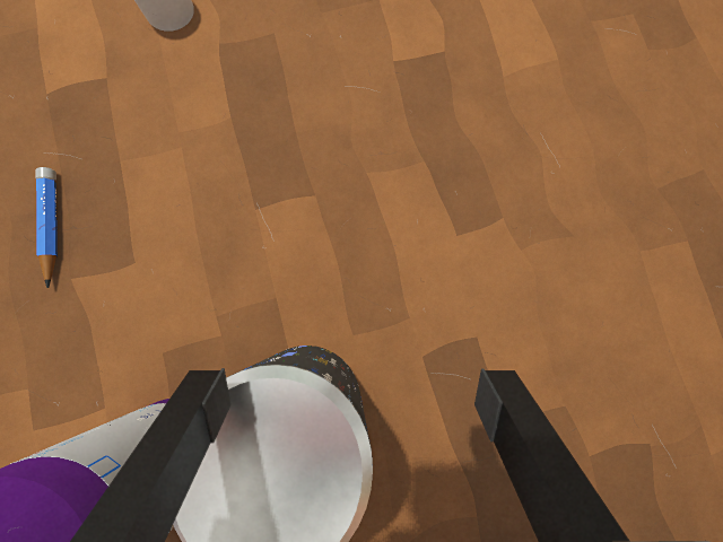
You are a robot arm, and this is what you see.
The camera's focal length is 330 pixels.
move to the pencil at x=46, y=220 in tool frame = left 0.210 m, up 0.023 m and forward 0.138 m
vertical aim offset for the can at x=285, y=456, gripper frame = down 0.027 m
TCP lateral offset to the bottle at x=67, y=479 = left 0.101 m
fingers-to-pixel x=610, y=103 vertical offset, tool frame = up 0.101 m
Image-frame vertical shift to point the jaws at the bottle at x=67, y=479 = down
